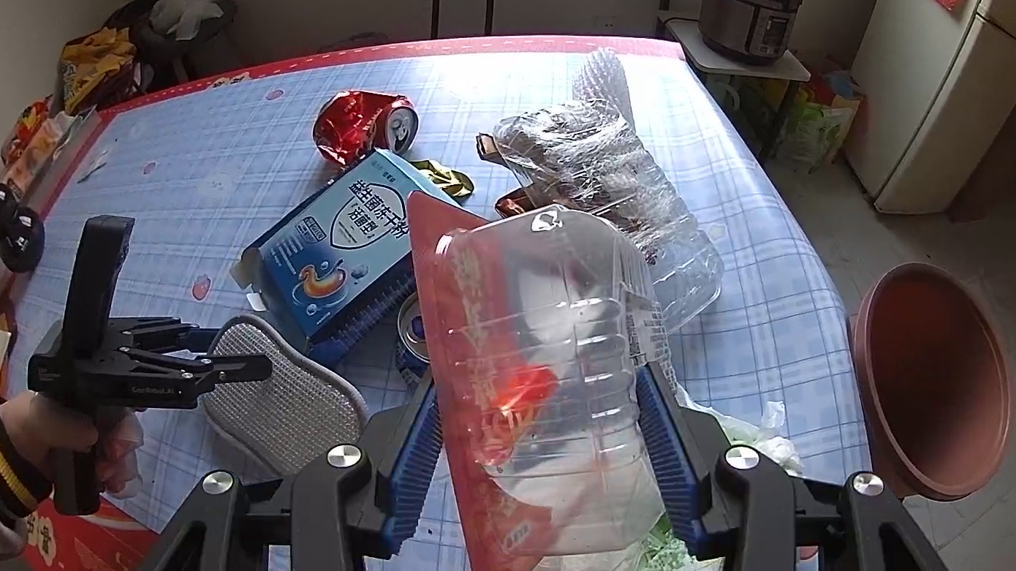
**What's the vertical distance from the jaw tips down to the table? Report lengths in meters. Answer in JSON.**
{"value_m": 0.162}

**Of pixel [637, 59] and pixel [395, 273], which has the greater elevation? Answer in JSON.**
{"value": "pixel [395, 273]"}

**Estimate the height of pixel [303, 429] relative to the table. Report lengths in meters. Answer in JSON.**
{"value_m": 0.035}

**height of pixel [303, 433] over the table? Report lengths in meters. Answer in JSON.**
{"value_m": 0.034}

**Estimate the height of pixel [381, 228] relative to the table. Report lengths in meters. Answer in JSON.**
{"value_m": 0.047}

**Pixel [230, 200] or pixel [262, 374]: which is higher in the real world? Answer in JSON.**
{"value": "pixel [262, 374]"}

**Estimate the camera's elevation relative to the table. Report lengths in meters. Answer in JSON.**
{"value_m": 0.288}

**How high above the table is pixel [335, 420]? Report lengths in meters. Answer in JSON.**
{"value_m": 0.040}

